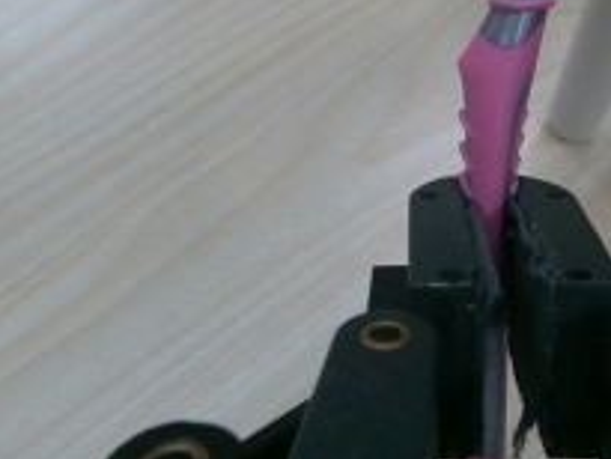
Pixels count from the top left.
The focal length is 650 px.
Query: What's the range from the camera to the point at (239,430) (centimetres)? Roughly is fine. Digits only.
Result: 18
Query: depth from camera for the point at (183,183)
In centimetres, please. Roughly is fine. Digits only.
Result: 21
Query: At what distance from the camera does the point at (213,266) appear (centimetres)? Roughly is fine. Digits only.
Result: 20
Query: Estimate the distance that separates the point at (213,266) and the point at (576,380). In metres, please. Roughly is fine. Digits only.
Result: 0.14
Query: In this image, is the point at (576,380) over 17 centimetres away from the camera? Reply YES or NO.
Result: NO.
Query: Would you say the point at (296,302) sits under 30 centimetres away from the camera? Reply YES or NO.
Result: YES.
